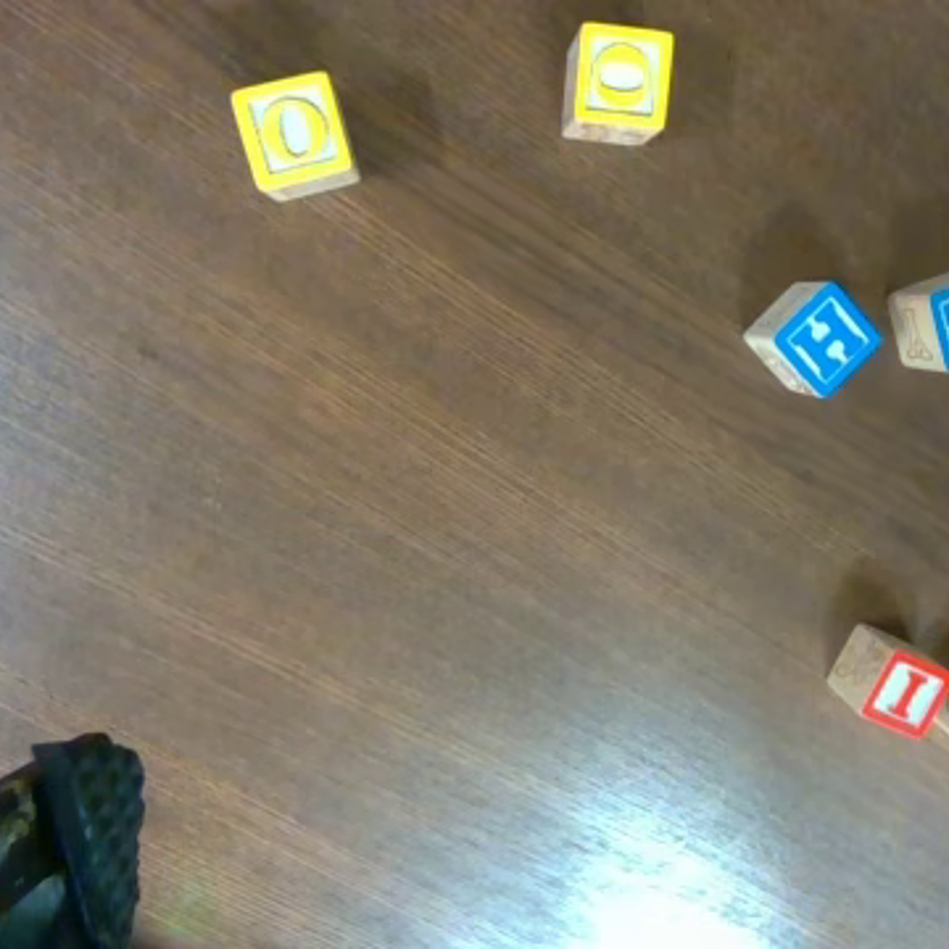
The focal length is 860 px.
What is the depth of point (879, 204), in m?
0.323
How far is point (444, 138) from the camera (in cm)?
29.8
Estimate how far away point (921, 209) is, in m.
0.326
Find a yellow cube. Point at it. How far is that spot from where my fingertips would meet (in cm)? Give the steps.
Where the fingertips would meet: at (551, 778), depth ≈ 9.5 cm
Yellow cube: at (291, 130), depth ≈ 26.3 cm
Forward = object depth − fingertip depth = 26.3 − 9.5 = 16.8 cm
Right of the fingertips ≈ -8.2 cm
Down from the fingertips ≈ -14.0 cm
Total distance = √(forward² + right² + down²) = √(16.8² + (-8.2)² + (-14.0)²) = 23.4 cm
